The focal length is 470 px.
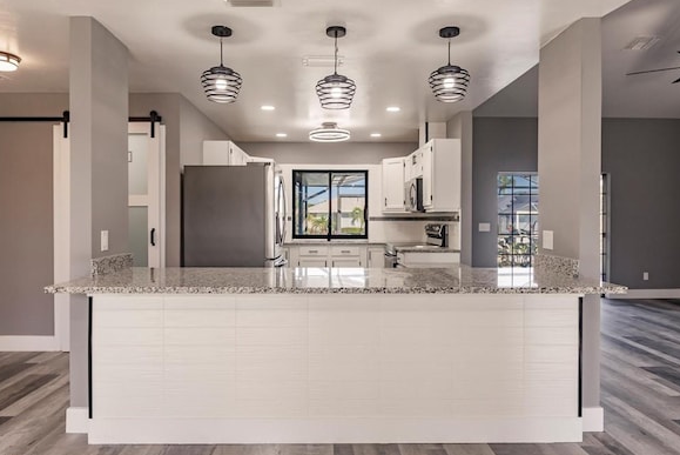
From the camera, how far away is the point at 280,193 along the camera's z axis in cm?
505

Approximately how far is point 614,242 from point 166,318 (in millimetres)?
6486

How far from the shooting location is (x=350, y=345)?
254 centimetres

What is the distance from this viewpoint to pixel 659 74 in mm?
5359

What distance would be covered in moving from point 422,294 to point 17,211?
12.7ft

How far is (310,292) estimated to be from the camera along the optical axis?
2321 mm

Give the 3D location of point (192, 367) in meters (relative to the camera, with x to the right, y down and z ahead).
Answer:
(-0.79, 0.75, 2.51)

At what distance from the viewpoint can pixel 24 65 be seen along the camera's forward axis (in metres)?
3.47

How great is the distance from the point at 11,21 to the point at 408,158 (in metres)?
4.38

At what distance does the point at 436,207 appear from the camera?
5.01 meters

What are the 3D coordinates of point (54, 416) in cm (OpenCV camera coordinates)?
(-175, 116, 287)

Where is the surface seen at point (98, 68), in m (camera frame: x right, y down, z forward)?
(-1.41, -0.92, 2.72)

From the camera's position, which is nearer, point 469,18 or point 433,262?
point 469,18

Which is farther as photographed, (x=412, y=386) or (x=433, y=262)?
(x=433, y=262)

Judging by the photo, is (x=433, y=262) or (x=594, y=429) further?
(x=433, y=262)

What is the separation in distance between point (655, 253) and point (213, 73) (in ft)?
22.5

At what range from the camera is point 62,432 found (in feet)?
8.72

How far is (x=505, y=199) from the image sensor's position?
683 cm

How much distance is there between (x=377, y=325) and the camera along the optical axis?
254 centimetres

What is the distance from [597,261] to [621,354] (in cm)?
201

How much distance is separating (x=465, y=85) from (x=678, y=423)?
234cm
